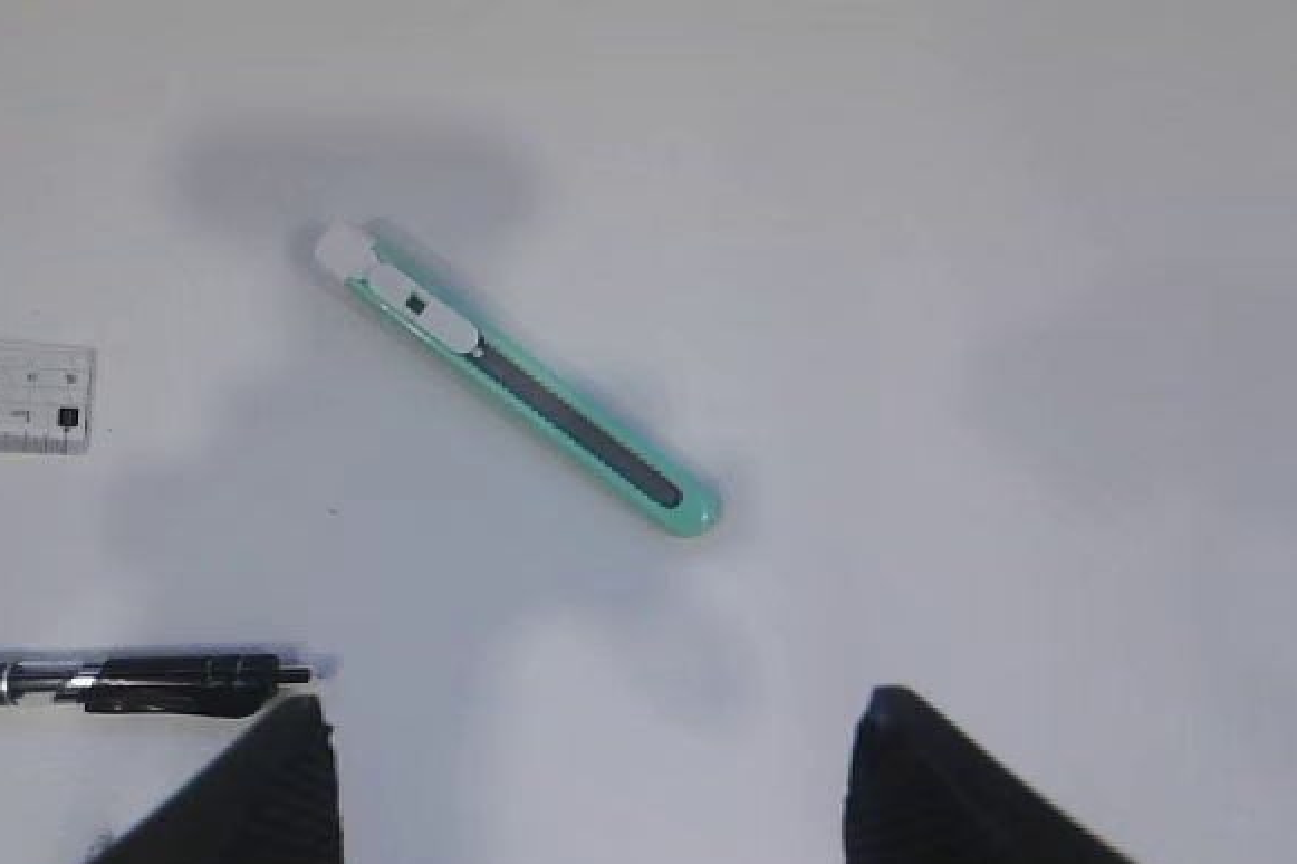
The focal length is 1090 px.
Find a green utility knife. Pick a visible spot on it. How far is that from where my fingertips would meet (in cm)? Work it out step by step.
Where the fingertips would meet: pixel (586, 723), depth ≈ 12.1 cm
Green utility knife: pixel (650, 481), depth ≈ 29.0 cm
Forward = object depth − fingertip depth = 29.0 − 12.1 = 16.9 cm
Right of the fingertips ≈ 1.5 cm
Down from the fingertips ≈ -2.9 cm
Straight-line distance = √(forward² + right² + down²) = √(16.9² + 1.5² + (-2.9)²) = 17.2 cm
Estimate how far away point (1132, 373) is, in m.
0.303
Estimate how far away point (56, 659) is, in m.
0.289
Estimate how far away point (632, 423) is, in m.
0.300
